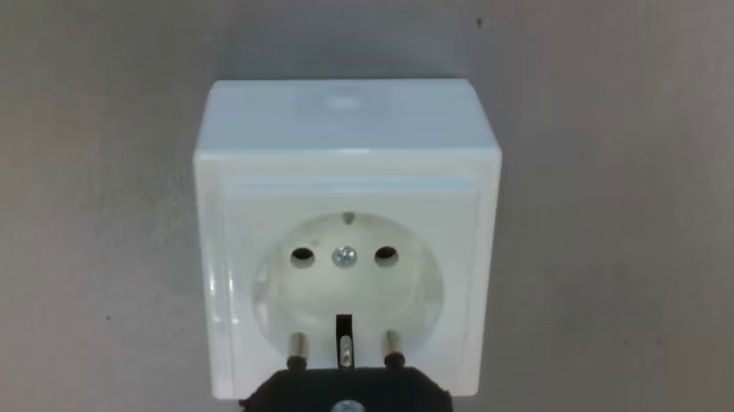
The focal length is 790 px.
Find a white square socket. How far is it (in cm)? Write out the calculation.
Location: (345, 193)
Endpoints: (201, 240), (491, 235)
Apparent span = sqrt((491 - 201)**2 + (240 - 235)**2) = 290 px
Actual span ~ 5.4 cm
Distance from the camera = focal length * actual span / apparent span = 790 * 5.4 / 290 = 14.7 cm
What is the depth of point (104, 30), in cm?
18.3
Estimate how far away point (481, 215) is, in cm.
14.4
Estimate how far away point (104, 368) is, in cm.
22.5
